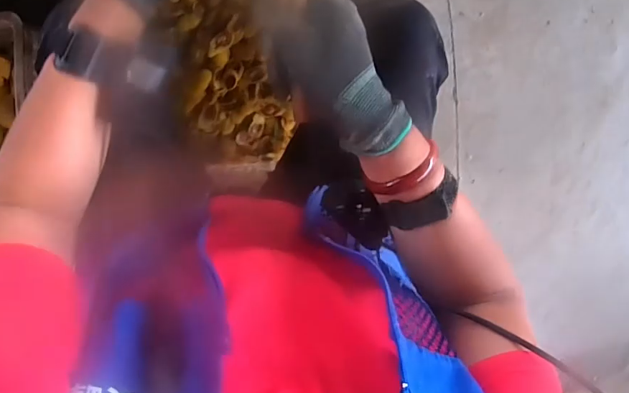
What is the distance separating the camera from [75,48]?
0.280m

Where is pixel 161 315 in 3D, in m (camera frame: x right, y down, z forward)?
(-0.082, 0.065, 0.223)

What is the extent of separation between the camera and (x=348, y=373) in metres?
0.249

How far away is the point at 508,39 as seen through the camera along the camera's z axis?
0.925 meters

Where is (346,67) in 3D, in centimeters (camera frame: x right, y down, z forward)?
(2.3, -9.0, 30.0)

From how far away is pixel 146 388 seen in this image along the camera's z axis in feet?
0.605

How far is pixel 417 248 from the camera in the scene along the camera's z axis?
1.209ft

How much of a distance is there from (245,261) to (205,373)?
0.141 meters

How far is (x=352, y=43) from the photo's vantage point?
296 millimetres

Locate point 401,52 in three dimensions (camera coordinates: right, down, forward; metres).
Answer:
(0.087, -0.142, 0.415)

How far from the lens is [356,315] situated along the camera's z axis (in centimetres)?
29.7

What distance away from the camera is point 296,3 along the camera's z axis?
293mm

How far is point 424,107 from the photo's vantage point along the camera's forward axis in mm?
462
